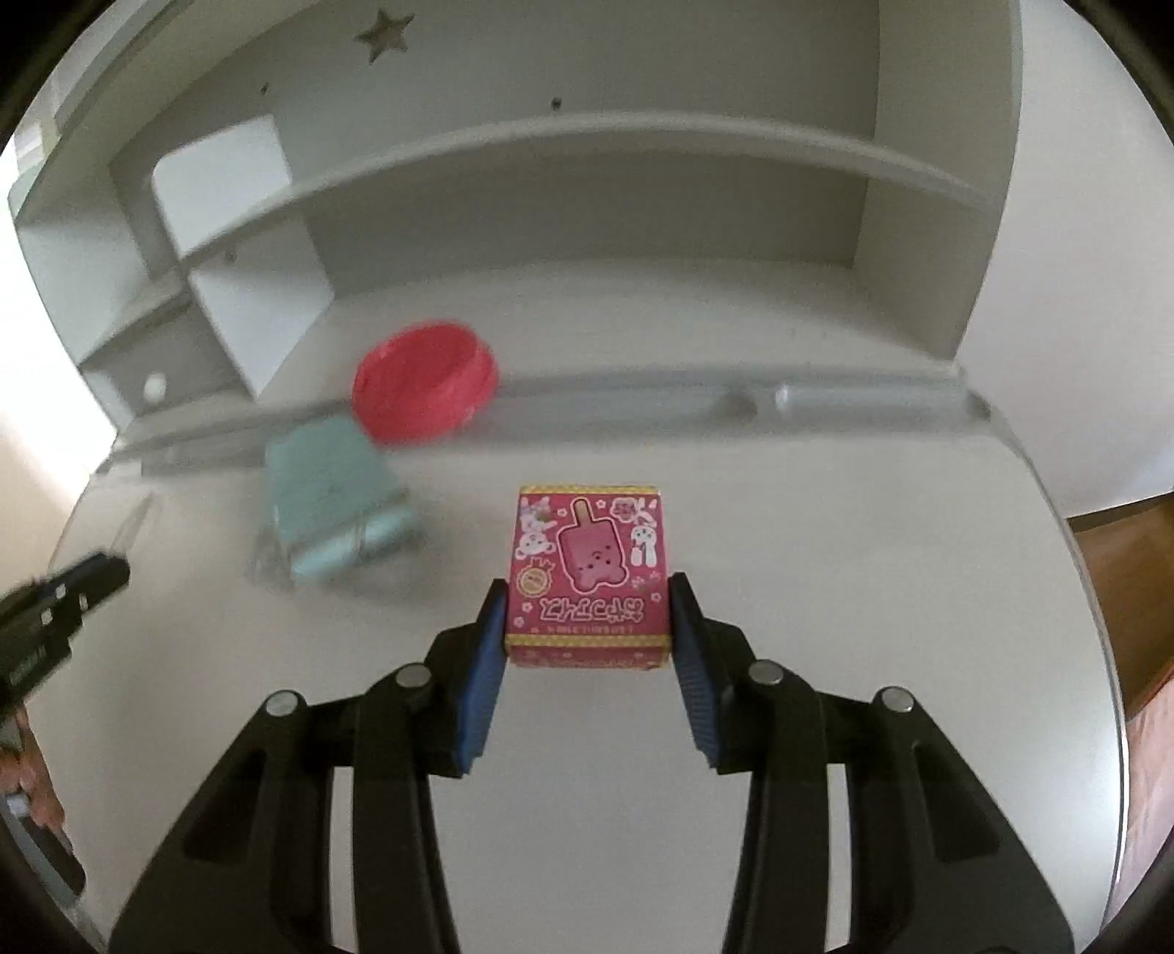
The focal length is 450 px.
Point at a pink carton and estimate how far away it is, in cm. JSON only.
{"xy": [588, 574], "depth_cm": 11.2}
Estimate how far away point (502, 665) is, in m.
0.100
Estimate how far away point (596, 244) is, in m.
0.318
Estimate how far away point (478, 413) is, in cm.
18.9
